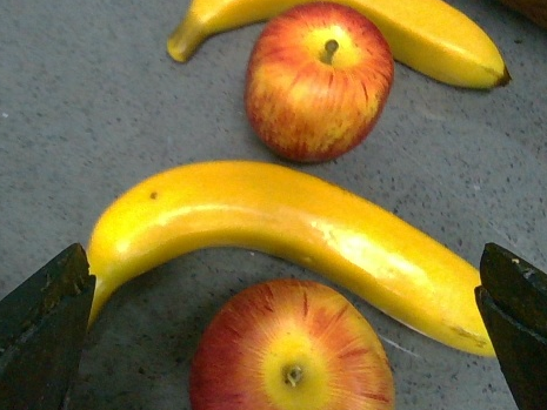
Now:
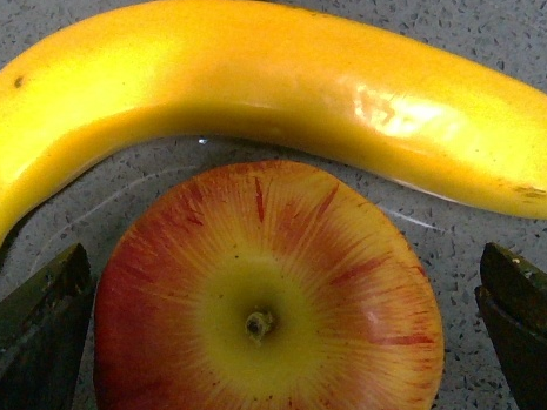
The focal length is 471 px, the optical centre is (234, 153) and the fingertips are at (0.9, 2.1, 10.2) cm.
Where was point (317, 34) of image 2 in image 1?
[344, 205]
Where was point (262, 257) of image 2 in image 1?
[302, 336]
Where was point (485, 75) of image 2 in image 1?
[443, 253]
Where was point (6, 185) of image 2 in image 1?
[127, 258]
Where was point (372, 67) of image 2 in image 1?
[374, 233]
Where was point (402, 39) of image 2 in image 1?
[395, 218]
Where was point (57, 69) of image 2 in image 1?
[179, 193]
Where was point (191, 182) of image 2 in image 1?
[263, 285]
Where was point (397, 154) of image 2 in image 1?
[381, 290]
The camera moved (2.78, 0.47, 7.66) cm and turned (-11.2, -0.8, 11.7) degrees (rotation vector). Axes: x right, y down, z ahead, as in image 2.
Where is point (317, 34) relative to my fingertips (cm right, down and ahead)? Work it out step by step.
Match in image 1: (344, 205)
Lens distortion: small
Corrected for the turn = (344, 205) rotated by (11.2, 0.8, -11.7) degrees = (350, 89)
Disparity in y = 89 - 34 = 55 px
Pixels from centre = 89 - 153 = -64 px
Depth = (focal length × move down - pixels from centre × move ahead) / disparity = (471 × 0.47 - (-64) × 7.66) / 55 = (221.37 - (-490.24)) / 55 = 711.61 / 55 = 12.9 cm
Right of the camera = (x - centre x) × depth / focal length = (317 - 234) × 12.9 / 471 = 2.3 cm
Down from the camera = (y - centre y) × depth / focal length = (34 - 153) × 12.9 / 471 = -3.3 cm
Offset = (right, down, depth) - fingertips = (2.3, -3.3, 12.9) - (0.9, 2.1, 10.2) = (1.4, -5.4, 2.7) cm
Between the fingers? no
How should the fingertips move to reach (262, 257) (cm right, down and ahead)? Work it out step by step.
Match in image 1: (302, 336)
Lens distortion: small
Corrected for the turn = (302, 336) rotated by (11.2, 0.8, -11.7) degrees = (330, 220)
Disparity in x = 330 - 262 = 68 px
Pixels from centre = 330 - 234 = 96 px
Depth = (focal length × move right - pixels from centre × move ahead) / disparity = (471 × 2.78 - 96 × 7.66) / 68 = (1309.38 - 735.36) / 68 = 574.02 / 68 = 8.4 cm
Right of the camera = (x - centre x) × depth / focal length = (262 - 234) × 8.4 / 471 = 0.5 cm
Down from the camera = (y - centre y) × depth / focal length = (257 - 153) × 8.4 / 471 = 1.9 cm
Offset = (right, down, depth) - fingertips = (0.5, 1.9, 8.4) - (0.9, 2.1, 10.2) = (-0.4, -0.2, -1.8) cm
Between the fingers? maybe
